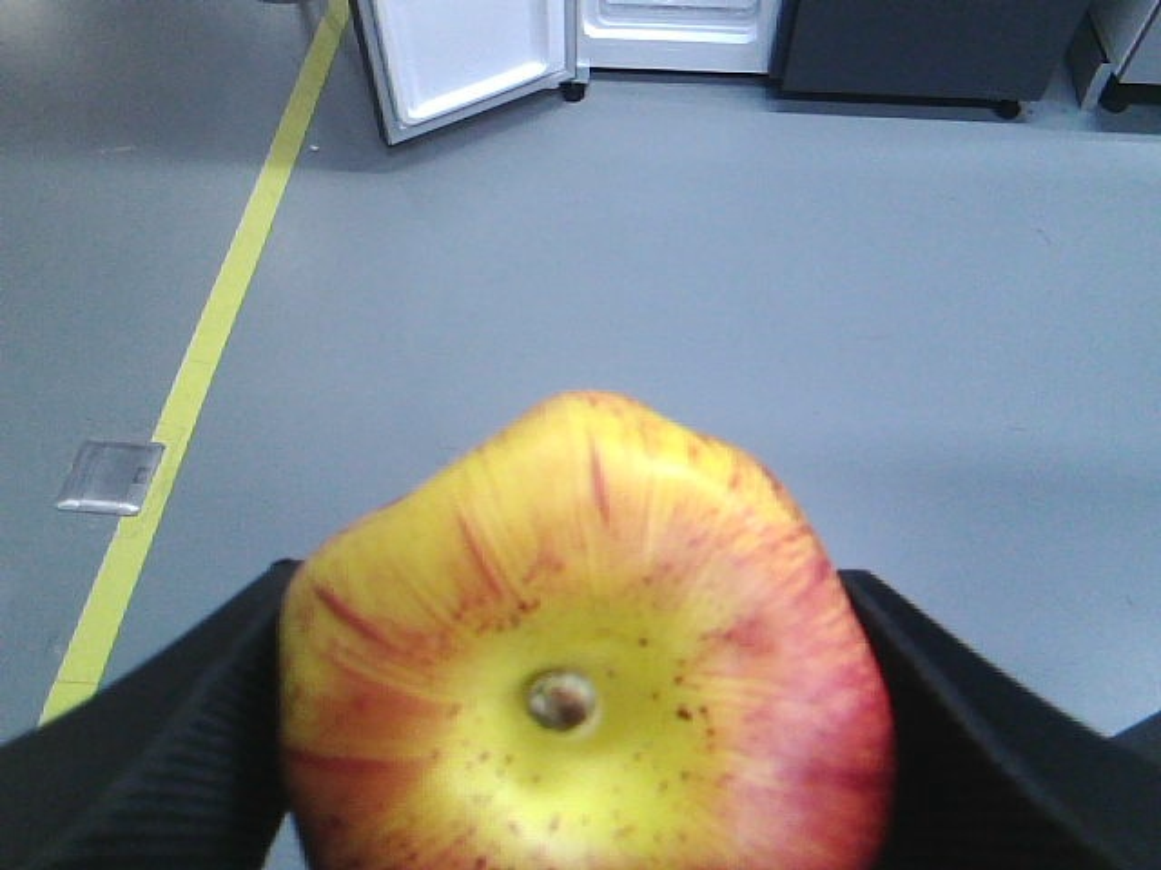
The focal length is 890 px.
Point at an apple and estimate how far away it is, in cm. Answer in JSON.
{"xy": [586, 653], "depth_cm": 9.7}
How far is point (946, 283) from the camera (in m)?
1.453
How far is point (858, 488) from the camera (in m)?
1.244
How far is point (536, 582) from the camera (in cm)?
9.5
